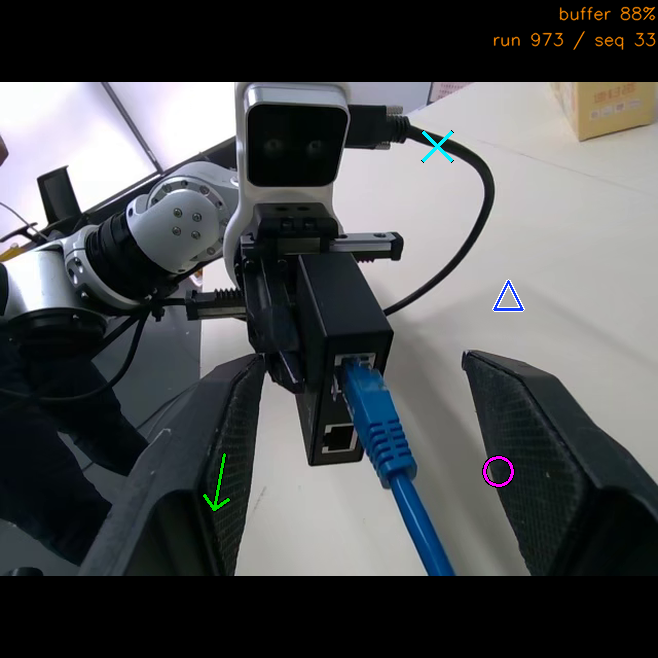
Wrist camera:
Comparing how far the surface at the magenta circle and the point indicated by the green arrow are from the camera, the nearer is the point indicated by the green arrow.
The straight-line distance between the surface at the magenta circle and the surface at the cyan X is 15 cm.
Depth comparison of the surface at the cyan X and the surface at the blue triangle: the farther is the surface at the blue triangle.
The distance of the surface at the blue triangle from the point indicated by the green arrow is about 27 cm.
